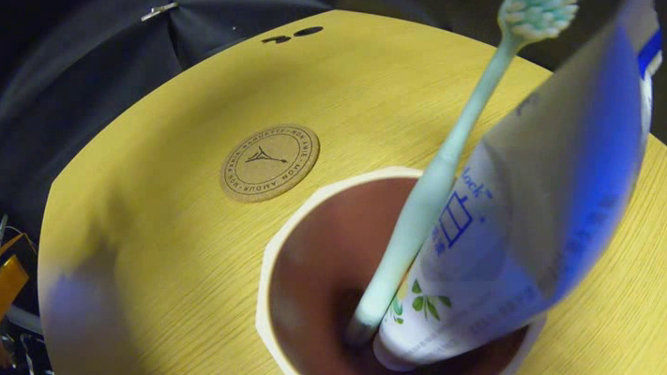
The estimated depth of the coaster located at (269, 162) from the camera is 0.249 m.
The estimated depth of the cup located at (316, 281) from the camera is 0.104 m.
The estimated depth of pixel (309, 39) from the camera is 0.456 m.
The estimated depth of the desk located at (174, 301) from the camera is 0.184 m.
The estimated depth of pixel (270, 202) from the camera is 0.219 m.
